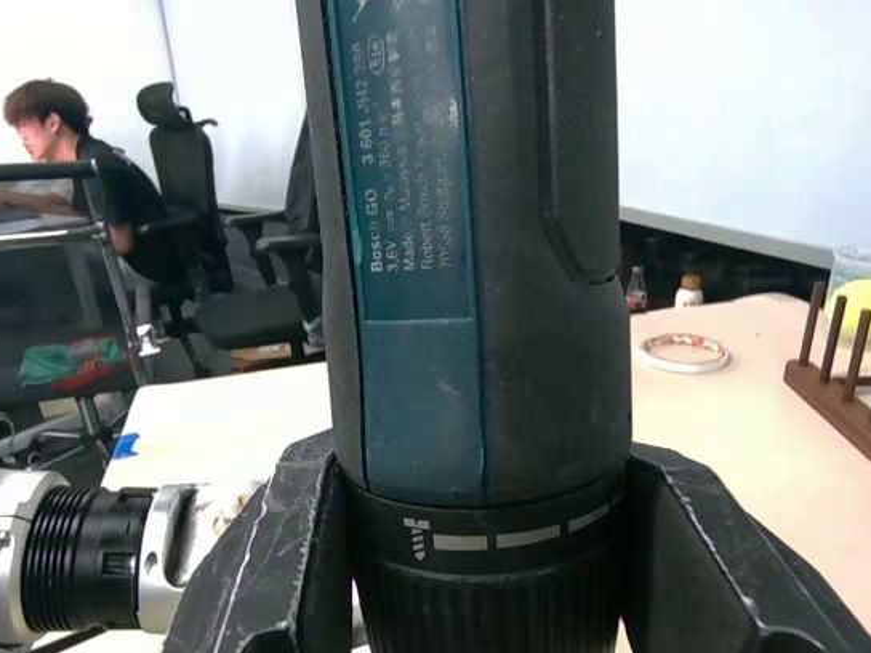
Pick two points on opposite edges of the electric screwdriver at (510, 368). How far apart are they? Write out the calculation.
Physical size ≈ 3.6 cm
Edge pixels: (329, 378), (628, 363)
Apparent size = √((628 − 329)² + (378 − 363)²) = 299 px
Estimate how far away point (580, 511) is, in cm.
7.4
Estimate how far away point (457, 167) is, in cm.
6.4
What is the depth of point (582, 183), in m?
0.068
